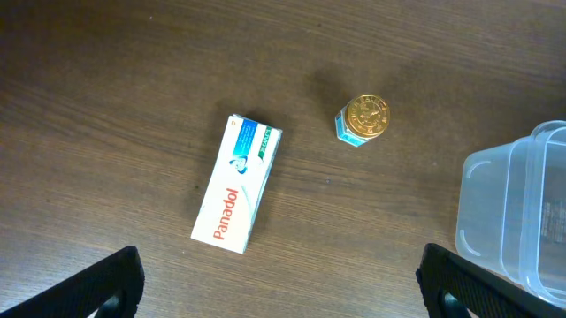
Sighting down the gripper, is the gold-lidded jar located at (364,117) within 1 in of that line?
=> Nope
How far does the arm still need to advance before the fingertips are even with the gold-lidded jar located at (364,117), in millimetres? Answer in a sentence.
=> Ignoring sideways offset, the gold-lidded jar located at (364,117) is ahead of the fingertips along the gripper's pointing direction by 175 mm.
